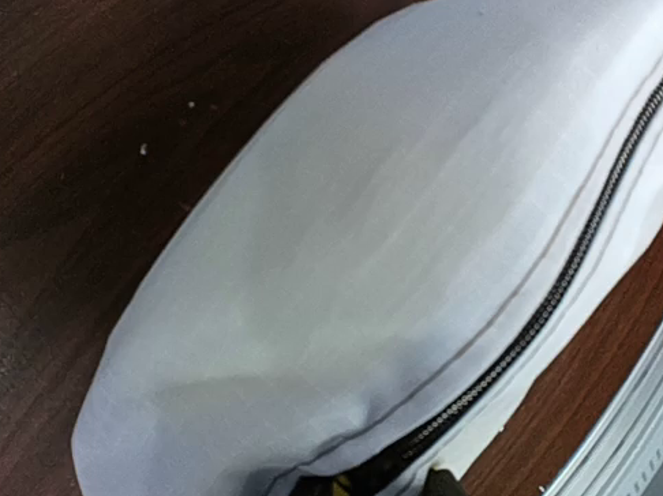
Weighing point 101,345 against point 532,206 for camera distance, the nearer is point 532,206.
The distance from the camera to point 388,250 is 6.6 cm.
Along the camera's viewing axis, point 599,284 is 7.1 cm out.
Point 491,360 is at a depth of 6.7 cm.
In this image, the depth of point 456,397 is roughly 6.8 cm.
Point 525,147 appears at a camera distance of 6.0 cm.
